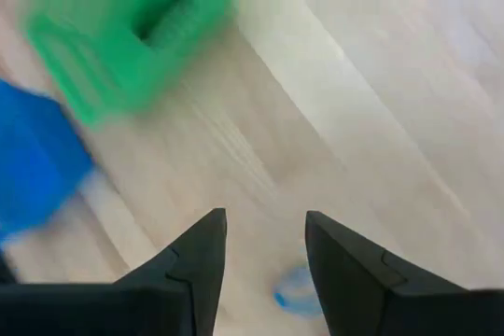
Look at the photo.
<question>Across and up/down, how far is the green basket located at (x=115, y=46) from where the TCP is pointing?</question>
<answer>left by 124 mm, up by 65 mm</answer>
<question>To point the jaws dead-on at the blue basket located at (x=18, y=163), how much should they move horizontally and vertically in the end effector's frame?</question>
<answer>left by 271 mm, down by 60 mm</answer>
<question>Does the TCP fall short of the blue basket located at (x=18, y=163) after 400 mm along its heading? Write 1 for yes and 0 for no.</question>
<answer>0</answer>
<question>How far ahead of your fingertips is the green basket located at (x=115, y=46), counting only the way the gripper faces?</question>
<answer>198 mm</answer>
